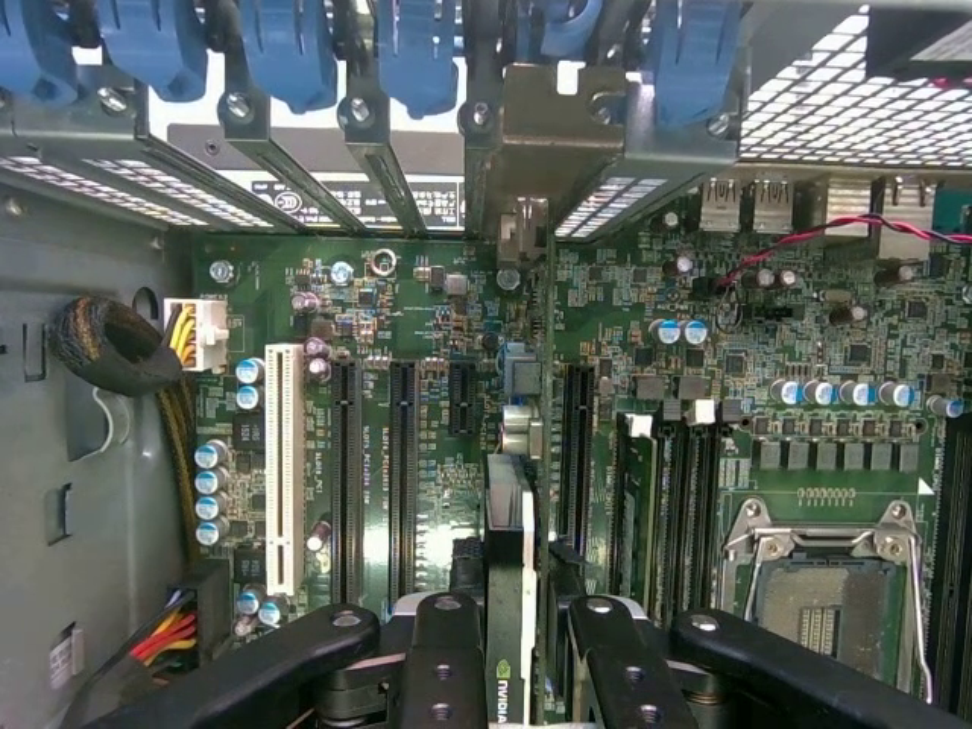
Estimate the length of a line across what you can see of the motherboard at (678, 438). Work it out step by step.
Real size ≈ 27.2 cm
Edge pixels: (198, 400), (942, 459)
Size in the image = √((942 - 198)² + (459 - 400)²) = 746 px
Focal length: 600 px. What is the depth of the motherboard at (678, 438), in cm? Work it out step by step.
Depth = focal length × real size / size in the image = 600 × 27.2 / 746 = 21.9 cm
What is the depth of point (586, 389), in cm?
21.3
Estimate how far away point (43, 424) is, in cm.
14.7
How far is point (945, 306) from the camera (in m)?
0.217
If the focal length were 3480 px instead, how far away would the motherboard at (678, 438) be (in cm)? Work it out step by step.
Depth = focal length × real size / size in the image = 3480 × 27.2 / 746 = 126.9 cm
